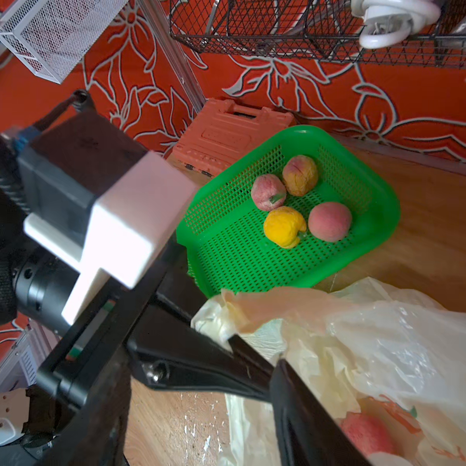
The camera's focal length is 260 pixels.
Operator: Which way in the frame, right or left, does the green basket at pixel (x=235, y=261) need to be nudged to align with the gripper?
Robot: left
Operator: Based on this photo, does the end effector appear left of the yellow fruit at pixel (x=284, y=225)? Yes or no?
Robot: yes
